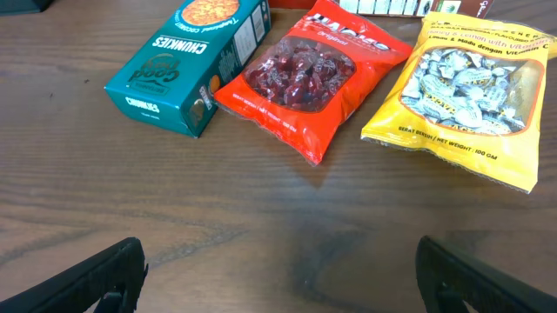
Compute the depth of the box seen at x=194, y=56 in camera coordinates. (in millimetres)

234 millimeters.

gripper to the box seen at x=194, y=56: go left or go right?

Left.

